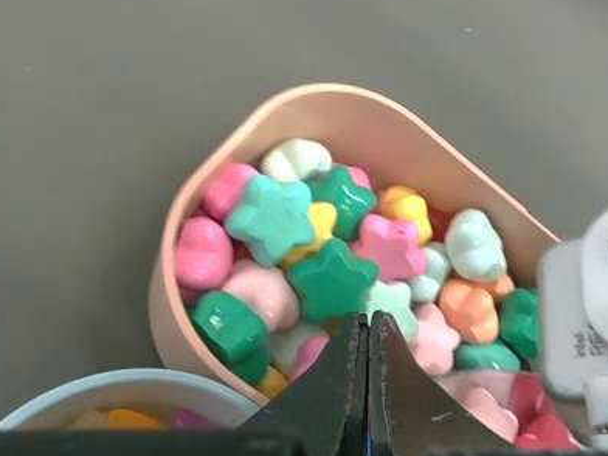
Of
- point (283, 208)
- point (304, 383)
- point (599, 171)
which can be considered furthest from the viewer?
point (599, 171)

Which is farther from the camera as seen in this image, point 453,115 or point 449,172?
point 453,115

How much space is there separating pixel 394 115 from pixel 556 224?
10.8 centimetres

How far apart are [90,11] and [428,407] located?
0.184 m

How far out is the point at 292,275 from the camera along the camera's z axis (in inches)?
6.54

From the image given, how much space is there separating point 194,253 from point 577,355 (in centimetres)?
9.5

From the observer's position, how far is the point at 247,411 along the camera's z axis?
0.452 ft

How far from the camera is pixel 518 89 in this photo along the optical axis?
0.280m

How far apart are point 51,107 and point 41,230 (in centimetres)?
4.1

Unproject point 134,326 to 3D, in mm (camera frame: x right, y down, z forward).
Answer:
(-47, 28, 174)

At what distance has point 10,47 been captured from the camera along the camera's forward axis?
0.646ft

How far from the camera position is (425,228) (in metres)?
0.191

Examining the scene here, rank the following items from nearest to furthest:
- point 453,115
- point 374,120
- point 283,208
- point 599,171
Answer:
point 283,208 < point 374,120 < point 453,115 < point 599,171

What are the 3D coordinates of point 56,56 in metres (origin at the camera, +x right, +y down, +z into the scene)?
(-0.078, -0.054, 0.201)

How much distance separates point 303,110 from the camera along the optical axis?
183 mm

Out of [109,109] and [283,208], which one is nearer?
[283,208]

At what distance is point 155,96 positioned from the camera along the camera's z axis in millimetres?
208

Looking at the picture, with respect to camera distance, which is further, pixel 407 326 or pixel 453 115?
pixel 453 115

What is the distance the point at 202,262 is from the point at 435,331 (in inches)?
2.85

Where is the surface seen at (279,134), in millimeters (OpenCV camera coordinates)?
(-7, -28, 184)

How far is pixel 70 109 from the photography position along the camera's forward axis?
7.69 inches

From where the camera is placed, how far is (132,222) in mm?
187

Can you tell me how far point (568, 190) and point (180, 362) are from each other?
0.194 meters
